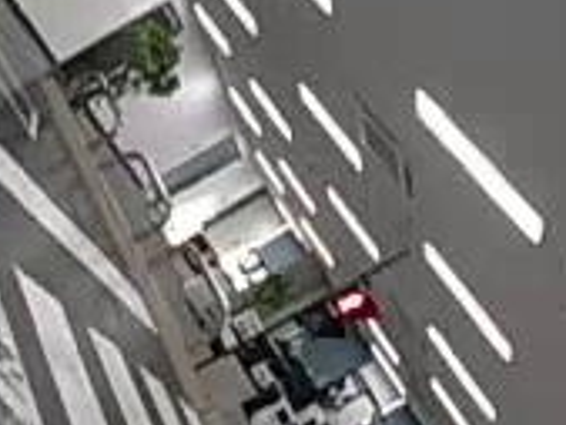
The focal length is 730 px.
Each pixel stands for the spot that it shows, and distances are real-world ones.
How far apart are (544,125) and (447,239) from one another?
2.58m

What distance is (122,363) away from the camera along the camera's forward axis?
497.2 cm

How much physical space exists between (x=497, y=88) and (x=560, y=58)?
697 mm

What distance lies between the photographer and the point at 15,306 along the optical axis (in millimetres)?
3442

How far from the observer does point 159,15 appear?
8.88 metres

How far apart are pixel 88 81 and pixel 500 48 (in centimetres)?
604.1

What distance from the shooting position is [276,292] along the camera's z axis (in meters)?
9.20

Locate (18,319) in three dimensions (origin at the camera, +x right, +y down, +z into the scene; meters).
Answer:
(-1.280, 0.518, 3.412)

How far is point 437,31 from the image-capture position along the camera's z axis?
166.05 inches

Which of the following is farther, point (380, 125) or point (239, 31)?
point (239, 31)

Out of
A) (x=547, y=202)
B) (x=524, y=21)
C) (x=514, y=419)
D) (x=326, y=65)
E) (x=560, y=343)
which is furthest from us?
(x=514, y=419)

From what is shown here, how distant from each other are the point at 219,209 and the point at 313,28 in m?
3.40

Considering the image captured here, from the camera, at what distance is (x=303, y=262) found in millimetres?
9289

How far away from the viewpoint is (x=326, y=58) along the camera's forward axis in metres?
6.30

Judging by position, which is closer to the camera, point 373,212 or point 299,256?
point 373,212

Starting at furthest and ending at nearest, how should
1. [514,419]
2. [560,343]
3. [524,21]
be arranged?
[514,419] > [560,343] > [524,21]

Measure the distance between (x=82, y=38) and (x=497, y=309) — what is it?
572.3 centimetres

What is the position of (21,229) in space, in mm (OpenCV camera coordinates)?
(-1615, 103, 4349)

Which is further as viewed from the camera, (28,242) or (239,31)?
(239,31)

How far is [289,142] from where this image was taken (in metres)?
8.70

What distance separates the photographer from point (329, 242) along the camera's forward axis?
917.5cm

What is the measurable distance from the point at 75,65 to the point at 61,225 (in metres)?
3.77

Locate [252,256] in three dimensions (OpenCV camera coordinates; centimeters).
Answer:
(-40.3, 53.7, 912.3)
